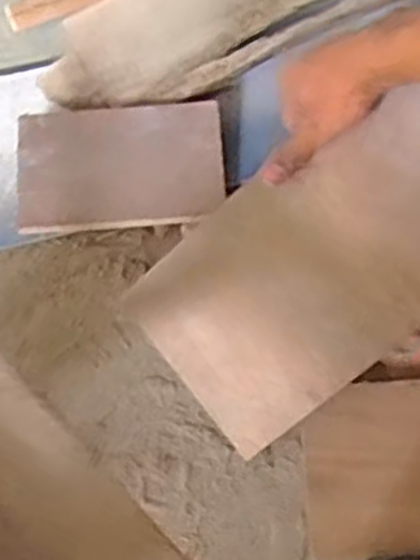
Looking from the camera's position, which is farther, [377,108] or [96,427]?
[96,427]

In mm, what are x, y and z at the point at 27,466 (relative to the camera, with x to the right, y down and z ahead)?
(-89, 91, 389)

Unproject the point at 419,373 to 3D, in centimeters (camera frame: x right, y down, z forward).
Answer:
(18.5, 8.3, 68.5)

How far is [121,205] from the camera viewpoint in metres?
0.777

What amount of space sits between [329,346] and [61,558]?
0.994ft

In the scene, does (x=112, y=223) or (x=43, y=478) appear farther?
(x=112, y=223)

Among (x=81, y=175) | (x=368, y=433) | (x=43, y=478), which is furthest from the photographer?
(x=81, y=175)

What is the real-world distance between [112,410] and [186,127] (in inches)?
11.40

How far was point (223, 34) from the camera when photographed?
82.2 cm

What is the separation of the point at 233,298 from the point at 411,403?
0.179 metres

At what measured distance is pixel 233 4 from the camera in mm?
828

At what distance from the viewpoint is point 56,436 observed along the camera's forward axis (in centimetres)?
39.7

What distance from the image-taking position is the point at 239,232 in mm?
634

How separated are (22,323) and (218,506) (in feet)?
0.805

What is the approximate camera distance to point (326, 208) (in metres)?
0.607

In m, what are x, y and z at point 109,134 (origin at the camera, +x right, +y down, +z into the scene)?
(-0.097, -0.142, 0.782)

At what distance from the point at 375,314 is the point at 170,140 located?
29.2 centimetres

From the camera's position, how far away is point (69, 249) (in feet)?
2.518

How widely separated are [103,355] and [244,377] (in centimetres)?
14.5

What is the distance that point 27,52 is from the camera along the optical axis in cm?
87.8

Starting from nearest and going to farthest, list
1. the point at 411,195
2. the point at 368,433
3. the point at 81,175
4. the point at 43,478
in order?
the point at 43,478
the point at 411,195
the point at 368,433
the point at 81,175

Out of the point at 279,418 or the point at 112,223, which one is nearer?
the point at 279,418

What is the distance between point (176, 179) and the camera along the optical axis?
0.781 m
